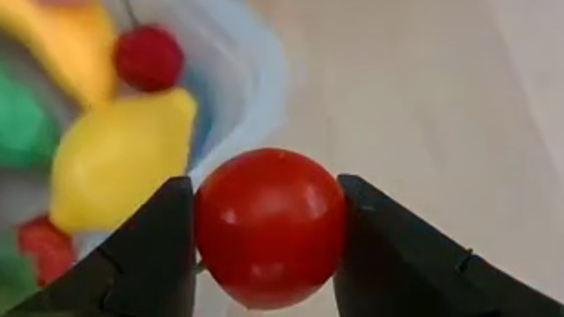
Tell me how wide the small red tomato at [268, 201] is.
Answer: 2.3 cm
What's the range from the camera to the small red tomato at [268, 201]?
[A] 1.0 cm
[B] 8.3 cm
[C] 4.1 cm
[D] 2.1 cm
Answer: B
